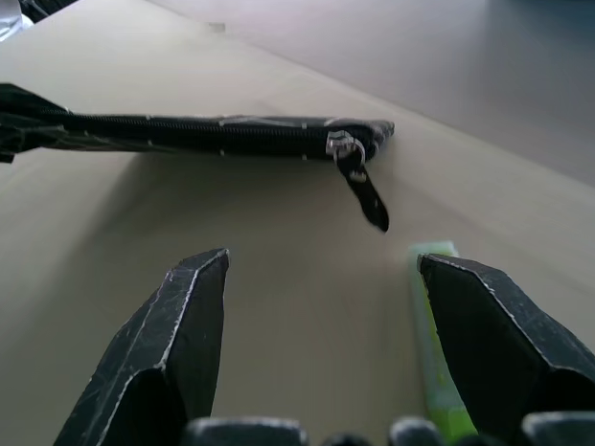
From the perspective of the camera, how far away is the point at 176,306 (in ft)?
0.218

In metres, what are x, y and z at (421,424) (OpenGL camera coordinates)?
(0.017, -0.028, -0.052)

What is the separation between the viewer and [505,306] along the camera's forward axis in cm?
6.7

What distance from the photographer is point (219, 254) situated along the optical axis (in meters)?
0.092

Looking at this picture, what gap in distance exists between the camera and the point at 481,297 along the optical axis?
0.237 ft

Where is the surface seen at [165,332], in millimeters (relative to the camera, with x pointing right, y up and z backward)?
(-22, -18, -62)

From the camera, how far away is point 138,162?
0.976 feet

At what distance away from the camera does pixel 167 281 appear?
74mm

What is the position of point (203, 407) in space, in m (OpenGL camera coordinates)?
(-0.017, -0.034, -0.069)

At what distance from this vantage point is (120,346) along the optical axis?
0.060 metres

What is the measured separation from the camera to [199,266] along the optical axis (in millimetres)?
80

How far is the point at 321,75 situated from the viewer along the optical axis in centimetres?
31.3

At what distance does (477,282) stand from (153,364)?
0.199ft
